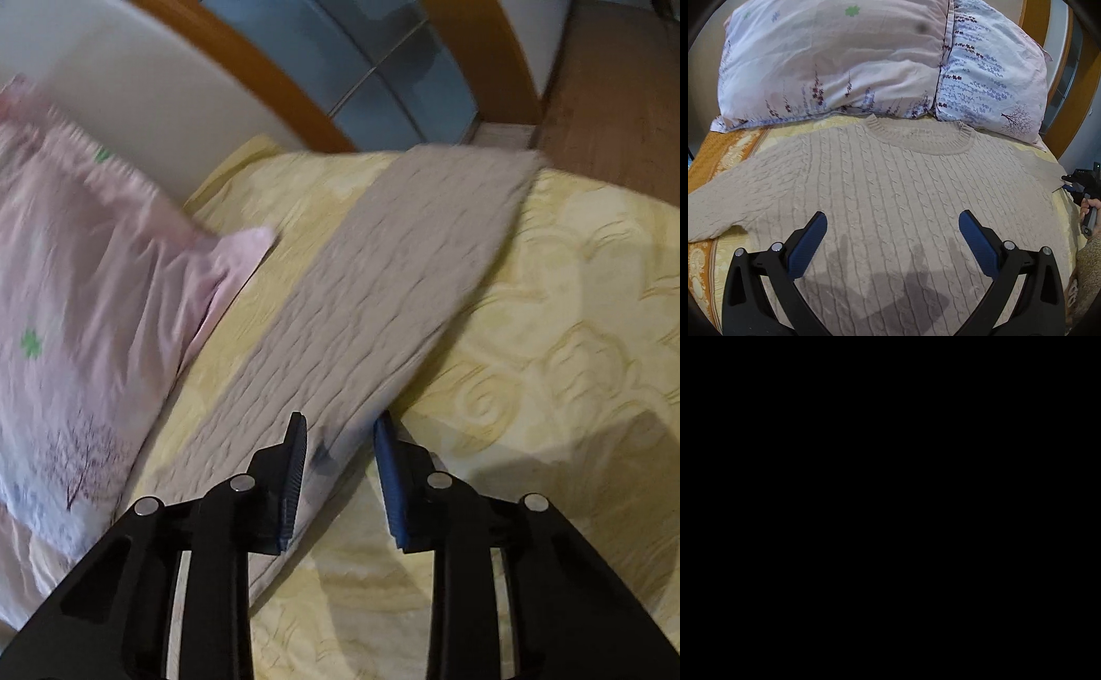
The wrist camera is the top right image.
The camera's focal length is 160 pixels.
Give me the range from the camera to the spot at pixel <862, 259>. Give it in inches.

5.0 in

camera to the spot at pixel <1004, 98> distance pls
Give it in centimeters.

26.4 cm

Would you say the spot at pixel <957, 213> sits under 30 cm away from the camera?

yep

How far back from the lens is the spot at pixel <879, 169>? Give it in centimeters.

20.2 cm

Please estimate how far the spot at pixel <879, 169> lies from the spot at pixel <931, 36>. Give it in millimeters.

274 mm

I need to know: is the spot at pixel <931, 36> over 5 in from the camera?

yep

